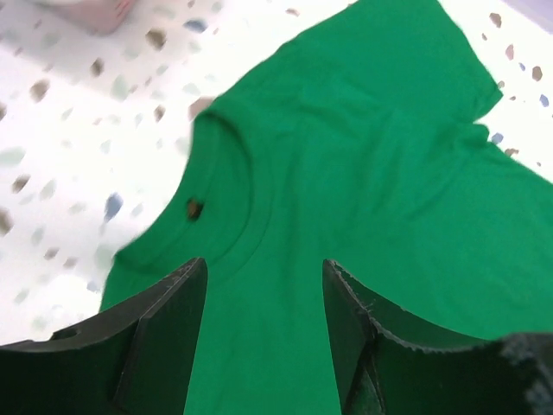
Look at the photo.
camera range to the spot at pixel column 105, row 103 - 0.29 metres
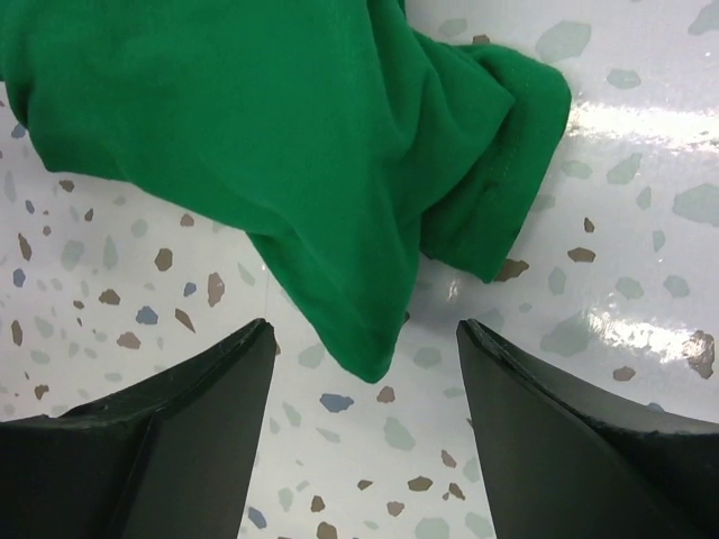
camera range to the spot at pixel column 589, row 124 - 0.17 metres
